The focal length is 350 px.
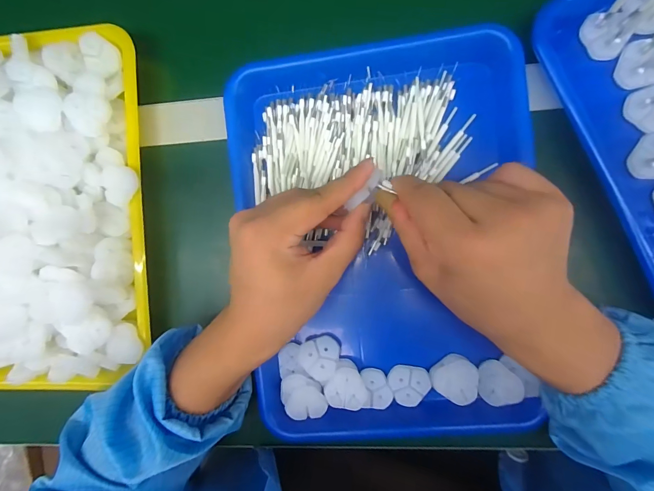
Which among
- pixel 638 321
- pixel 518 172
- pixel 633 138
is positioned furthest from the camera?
pixel 633 138

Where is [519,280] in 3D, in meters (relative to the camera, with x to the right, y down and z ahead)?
(0.110, 0.020, 0.202)

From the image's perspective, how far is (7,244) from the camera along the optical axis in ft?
0.983

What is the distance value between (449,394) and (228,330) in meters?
0.195

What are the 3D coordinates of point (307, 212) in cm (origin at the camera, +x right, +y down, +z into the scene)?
(-1.2, -2.1, 22.0)

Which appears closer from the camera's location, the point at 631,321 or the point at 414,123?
the point at 631,321

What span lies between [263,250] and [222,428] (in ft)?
0.504

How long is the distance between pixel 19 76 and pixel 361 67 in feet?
0.975

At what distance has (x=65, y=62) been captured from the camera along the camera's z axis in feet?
1.052

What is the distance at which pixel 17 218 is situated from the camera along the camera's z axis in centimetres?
30.0

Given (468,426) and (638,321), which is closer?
(638,321)

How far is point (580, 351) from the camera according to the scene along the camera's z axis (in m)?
0.227

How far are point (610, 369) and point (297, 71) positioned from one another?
12.66 inches

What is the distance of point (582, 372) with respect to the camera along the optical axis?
22.4 centimetres

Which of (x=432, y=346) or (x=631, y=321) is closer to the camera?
(x=631, y=321)

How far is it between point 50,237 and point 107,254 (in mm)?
47

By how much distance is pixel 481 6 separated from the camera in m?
0.668

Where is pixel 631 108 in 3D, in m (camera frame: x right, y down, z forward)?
(0.247, -0.111, 0.287)

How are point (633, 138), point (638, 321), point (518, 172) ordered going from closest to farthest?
point (518, 172) < point (638, 321) < point (633, 138)

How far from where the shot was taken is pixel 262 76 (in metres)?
0.313

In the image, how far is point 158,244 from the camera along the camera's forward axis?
341mm

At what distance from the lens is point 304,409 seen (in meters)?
0.314

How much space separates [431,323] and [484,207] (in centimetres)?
15.9
